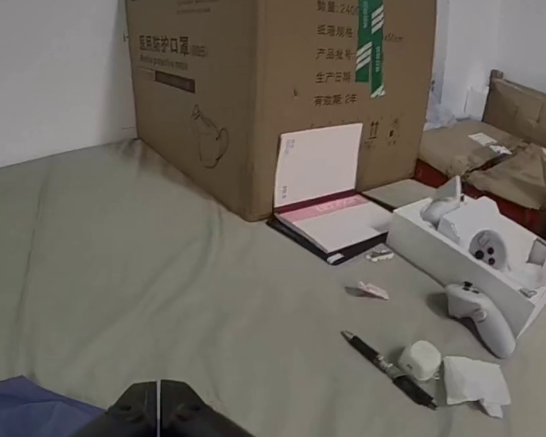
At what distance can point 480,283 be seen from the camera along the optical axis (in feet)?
1.664

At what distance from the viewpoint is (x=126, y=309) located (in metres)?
0.445

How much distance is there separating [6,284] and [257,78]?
0.493 meters

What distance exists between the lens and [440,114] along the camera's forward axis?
3.934 feet

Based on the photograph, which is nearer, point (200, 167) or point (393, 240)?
point (393, 240)

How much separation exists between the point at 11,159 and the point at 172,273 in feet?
2.310

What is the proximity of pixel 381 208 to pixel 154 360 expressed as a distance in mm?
531

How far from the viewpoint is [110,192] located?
734mm

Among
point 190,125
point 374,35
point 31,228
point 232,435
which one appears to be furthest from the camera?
point 190,125

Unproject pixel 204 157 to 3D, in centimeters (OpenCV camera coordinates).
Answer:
(-13.6, -12.4, 76.3)

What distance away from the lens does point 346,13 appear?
62.1 centimetres

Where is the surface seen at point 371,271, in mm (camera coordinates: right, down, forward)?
(154, 79, 580)

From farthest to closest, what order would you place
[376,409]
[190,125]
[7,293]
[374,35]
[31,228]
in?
[190,125]
[374,35]
[31,228]
[7,293]
[376,409]

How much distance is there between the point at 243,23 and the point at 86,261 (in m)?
0.444

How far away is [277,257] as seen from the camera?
23.14 inches

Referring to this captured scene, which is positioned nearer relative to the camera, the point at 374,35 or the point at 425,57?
the point at 374,35

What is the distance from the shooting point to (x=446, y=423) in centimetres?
35.3

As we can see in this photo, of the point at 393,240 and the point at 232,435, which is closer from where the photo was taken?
the point at 232,435

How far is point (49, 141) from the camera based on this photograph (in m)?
0.915

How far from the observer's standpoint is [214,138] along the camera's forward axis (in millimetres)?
715

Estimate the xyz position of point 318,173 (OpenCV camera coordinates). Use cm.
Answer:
(8.8, -8.5, 72.7)

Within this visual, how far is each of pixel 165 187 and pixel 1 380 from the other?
1.742 feet

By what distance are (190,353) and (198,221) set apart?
302mm
